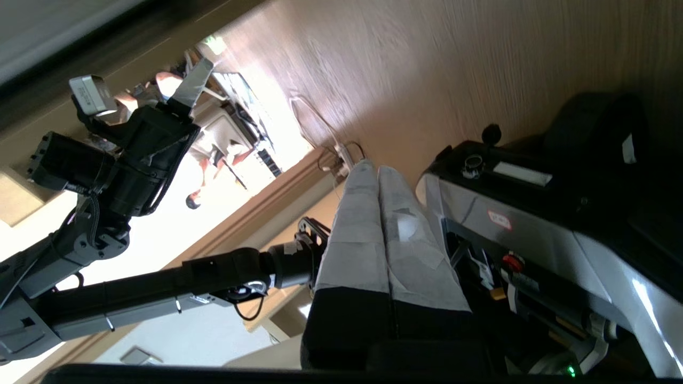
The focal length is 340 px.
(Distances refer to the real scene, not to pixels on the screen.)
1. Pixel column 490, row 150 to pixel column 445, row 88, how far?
25.6 centimeters
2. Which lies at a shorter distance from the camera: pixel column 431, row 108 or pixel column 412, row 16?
pixel column 412, row 16
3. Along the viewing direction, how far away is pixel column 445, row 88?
74.9 centimeters
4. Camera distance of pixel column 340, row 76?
111.4 centimeters
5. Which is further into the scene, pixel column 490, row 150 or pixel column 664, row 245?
pixel column 490, row 150
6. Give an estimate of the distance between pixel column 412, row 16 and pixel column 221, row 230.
126.9 centimeters
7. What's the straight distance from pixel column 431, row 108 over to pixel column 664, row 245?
56.2 centimeters
